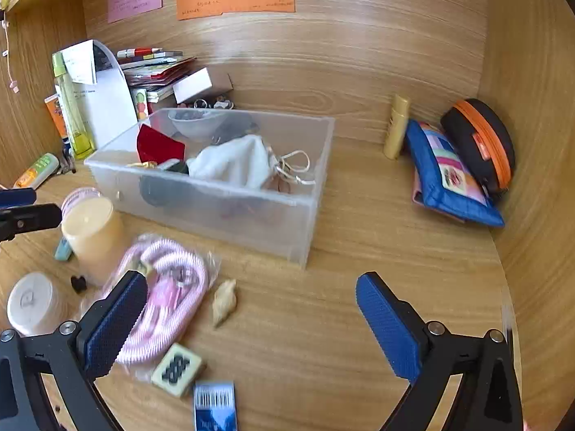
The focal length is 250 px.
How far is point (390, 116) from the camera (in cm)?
35.2
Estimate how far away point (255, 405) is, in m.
0.130
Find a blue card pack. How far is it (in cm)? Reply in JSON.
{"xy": [216, 416], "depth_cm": 11.8}
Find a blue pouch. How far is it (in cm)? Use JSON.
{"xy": [446, 178], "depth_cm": 21.2}
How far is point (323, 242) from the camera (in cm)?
23.9
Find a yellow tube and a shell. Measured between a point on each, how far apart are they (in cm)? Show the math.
Yellow tube: at (397, 132), depth ≈ 31.6 cm
Shell: at (225, 300), depth ≈ 18.2 cm
Gap across the image ≈ 29.9 cm
Depth gap = 31.6 − 18.2 = 13.4 cm
Total distance = √(gap across the image² + depth gap²) = √(29.9² + 13.4²) = 32.8 cm
